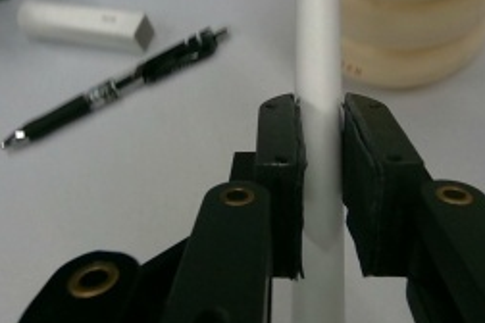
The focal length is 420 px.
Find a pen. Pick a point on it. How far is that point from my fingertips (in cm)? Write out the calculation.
Where the fingertips would meet: at (315, 126), depth ~ 11.2 cm
Pen: at (191, 50), depth ~ 25.2 cm
Forward = object depth - fingertip depth = 25.2 - 11.2 = 14.0 cm
Right of the fingertips ~ -6.3 cm
Down from the fingertips ~ -3.7 cm
Total distance = sqrt(forward**2 + right**2 + down**2) = sqrt(14.0**2 + (-6.3)**2 + (-3.7)**2) = 15.8 cm
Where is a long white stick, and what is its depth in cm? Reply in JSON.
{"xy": [318, 85], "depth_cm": 8.9}
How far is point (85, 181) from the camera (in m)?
0.226
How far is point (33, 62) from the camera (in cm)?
27.8
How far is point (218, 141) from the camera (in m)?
0.227
